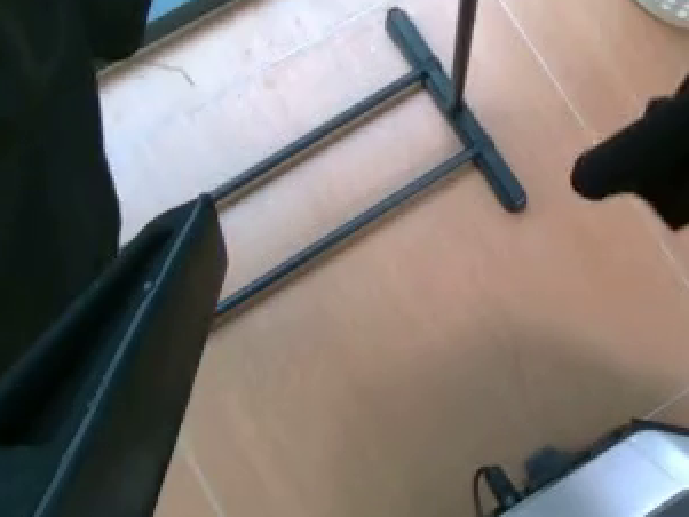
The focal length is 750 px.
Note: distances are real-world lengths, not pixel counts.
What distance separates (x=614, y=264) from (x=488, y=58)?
0.404 m

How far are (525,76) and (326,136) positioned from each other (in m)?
0.347

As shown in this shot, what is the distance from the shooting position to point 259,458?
1185mm

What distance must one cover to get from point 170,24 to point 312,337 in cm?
58.1

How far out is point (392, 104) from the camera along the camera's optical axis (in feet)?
4.093

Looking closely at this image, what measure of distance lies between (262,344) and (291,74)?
18.03 inches

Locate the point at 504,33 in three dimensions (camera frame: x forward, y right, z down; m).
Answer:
(1.239, 0.273, -0.383)

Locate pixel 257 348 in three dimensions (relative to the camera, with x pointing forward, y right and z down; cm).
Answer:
(121.6, -13.2, 14.3)

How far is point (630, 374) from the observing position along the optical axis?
44.42 inches

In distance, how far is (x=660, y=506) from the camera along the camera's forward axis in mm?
855

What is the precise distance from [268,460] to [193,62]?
0.673 m

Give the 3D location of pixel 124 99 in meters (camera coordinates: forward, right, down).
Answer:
(1.316, -0.363, -0.268)

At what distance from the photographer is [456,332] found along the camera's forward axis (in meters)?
1.167

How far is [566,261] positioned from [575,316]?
0.089 m

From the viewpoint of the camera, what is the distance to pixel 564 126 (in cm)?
120.5

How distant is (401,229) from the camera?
120.8 centimetres

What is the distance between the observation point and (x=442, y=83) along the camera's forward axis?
121.9cm

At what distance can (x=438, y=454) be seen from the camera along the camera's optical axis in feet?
3.737
